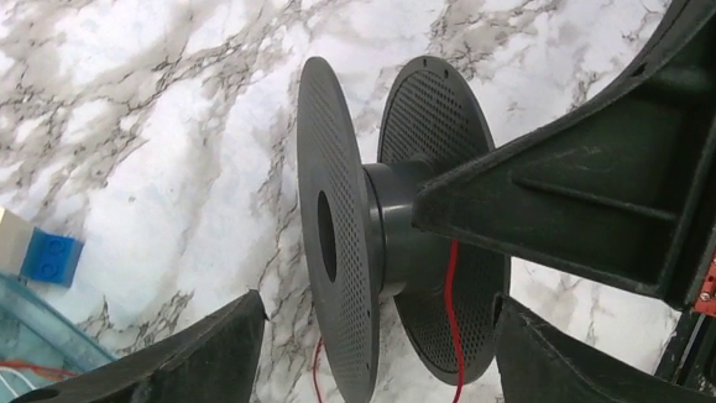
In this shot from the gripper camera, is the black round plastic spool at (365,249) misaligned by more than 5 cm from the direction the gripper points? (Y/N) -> N
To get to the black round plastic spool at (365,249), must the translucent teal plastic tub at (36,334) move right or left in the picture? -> right
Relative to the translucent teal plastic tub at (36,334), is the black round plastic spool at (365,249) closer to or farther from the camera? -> closer
